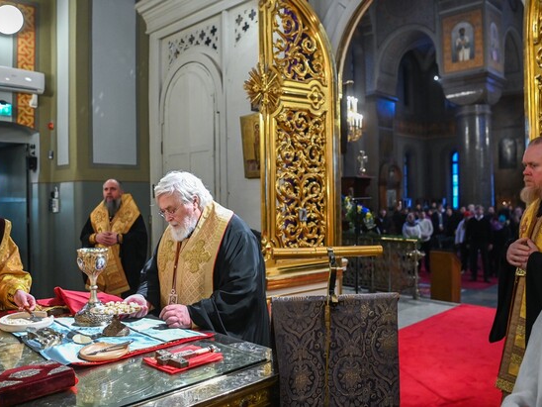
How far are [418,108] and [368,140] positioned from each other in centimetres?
765

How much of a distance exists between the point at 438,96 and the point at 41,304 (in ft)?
77.8

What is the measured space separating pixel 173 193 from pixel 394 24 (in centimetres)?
1513

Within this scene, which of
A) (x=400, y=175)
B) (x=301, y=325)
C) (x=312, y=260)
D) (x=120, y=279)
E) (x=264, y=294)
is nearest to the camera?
(x=301, y=325)

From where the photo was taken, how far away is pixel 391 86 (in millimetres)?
17115

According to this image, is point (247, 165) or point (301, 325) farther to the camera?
point (247, 165)

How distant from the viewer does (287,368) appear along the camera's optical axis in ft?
5.60

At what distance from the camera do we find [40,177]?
7778mm

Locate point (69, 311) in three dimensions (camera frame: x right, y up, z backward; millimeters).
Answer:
(-1020, -546, -2602)

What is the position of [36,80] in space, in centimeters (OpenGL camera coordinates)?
(-343, 179, -748)

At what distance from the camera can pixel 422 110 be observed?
2411 centimetres

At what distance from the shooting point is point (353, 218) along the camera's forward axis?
8.19 meters

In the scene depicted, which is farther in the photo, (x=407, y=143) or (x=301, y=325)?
(x=407, y=143)

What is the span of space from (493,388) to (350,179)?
7689 mm

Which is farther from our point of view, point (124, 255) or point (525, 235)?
point (124, 255)

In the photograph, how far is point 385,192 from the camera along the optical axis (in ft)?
60.8

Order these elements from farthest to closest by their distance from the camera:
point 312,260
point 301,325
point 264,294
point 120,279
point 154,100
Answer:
point 154,100 → point 120,279 → point 312,260 → point 264,294 → point 301,325

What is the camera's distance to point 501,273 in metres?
3.15

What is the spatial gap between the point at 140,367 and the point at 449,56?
1422 centimetres

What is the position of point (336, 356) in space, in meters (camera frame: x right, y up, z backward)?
(0.22, -0.51, -1.74)

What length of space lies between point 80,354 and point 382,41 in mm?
16207

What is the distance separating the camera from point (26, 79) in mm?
7351

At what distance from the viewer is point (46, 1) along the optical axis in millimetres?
7816
